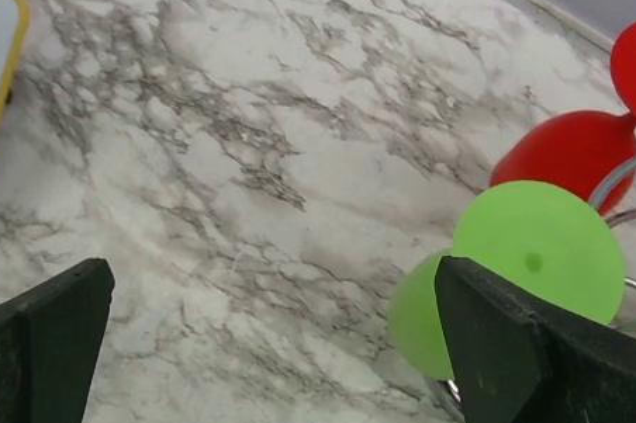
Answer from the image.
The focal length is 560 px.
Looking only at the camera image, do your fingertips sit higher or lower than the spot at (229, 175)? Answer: Lower.
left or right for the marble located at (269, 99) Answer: Left.
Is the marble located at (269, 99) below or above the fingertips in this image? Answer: Above.
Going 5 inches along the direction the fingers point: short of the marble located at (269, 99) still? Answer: Yes.
